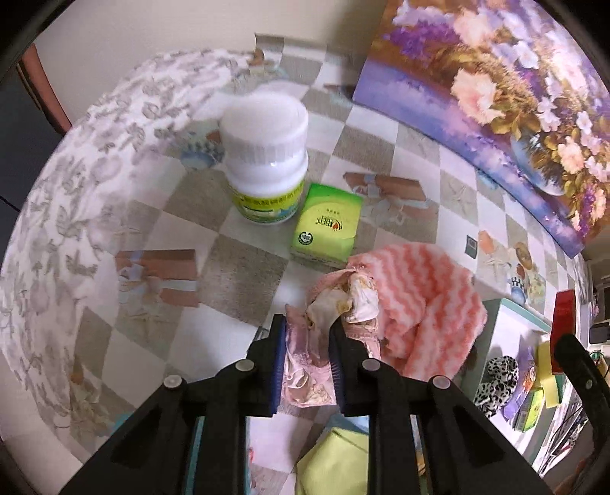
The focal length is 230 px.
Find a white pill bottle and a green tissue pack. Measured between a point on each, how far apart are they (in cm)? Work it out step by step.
White pill bottle: at (263, 129), depth ~ 10.8 cm
Green tissue pack: at (325, 234), depth ~ 18.1 cm
Offset in the image plane ~ 6.1 cm
Depth offset = 18.1 - 10.8 = 7.3 cm
Total distance = sqrt(offset in the image plane**2 + depth offset**2) = sqrt(6.1**2 + 7.3**2) = 9.5 cm
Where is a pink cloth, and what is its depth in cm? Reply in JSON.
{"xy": [433, 315], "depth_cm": 17.0}
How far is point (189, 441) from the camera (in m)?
0.050
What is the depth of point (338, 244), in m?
0.181
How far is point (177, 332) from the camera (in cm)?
17.0
